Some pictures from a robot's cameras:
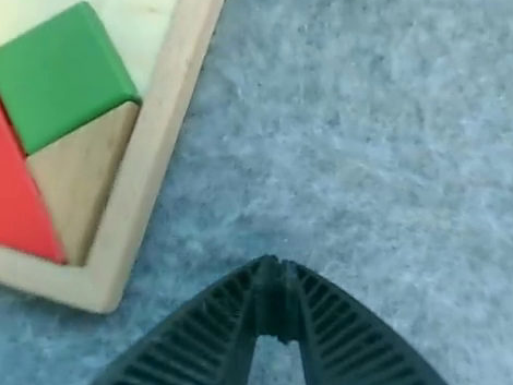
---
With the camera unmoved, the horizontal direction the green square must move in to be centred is right.
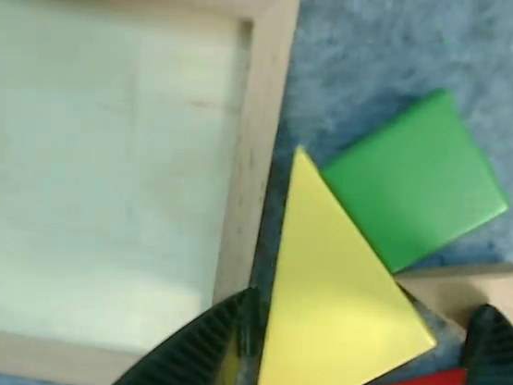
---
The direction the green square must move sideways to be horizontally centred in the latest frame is left.
